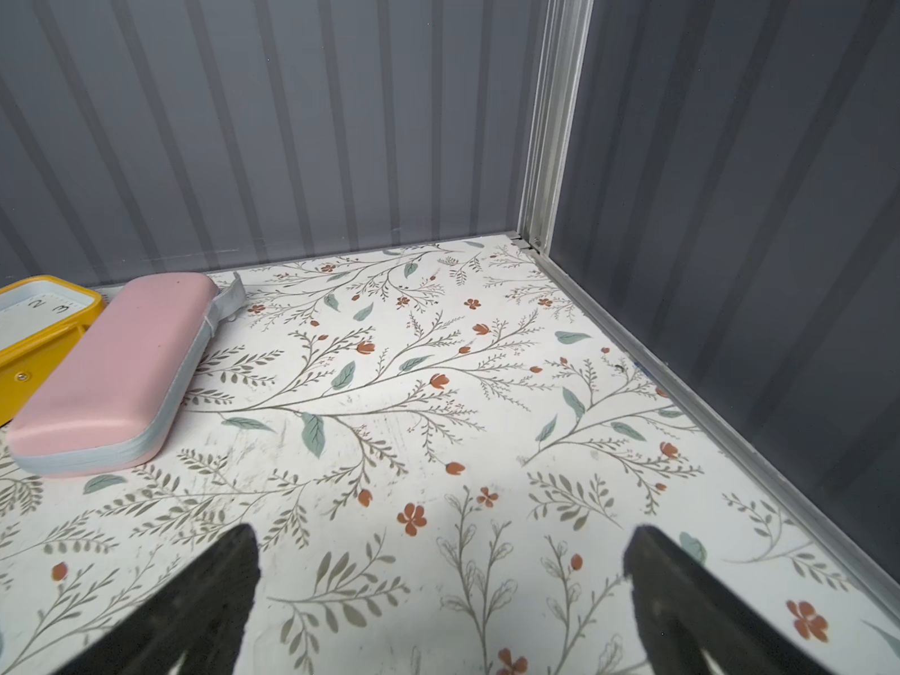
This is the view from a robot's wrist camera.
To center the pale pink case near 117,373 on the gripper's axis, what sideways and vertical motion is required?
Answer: 21.1 cm to the left and 4.2 cm down
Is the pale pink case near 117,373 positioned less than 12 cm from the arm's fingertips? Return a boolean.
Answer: False
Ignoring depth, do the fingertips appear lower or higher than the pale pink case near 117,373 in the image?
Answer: Lower
